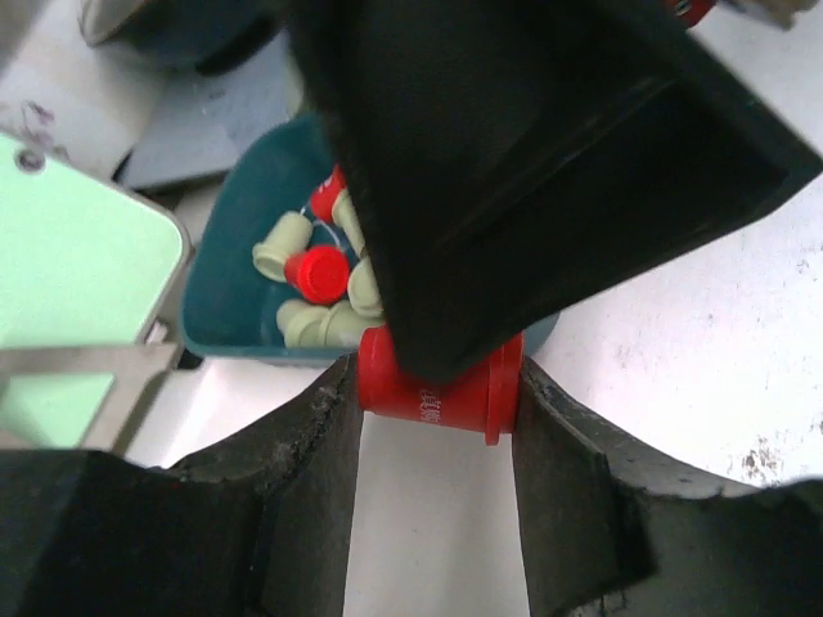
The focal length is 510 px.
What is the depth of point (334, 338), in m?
0.280
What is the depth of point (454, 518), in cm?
23.1
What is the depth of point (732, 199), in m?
0.066
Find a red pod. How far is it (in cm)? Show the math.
Position in the image: (479, 401)
Edges: (359, 381), (517, 390)
Size in the image = √((517 − 359)² + (390 − 381)²) = 158 px
Real size ≈ 4.1 cm
Distance = focal length × real size / size in the image = 510 × 4.1 / 158 = 13.2 cm
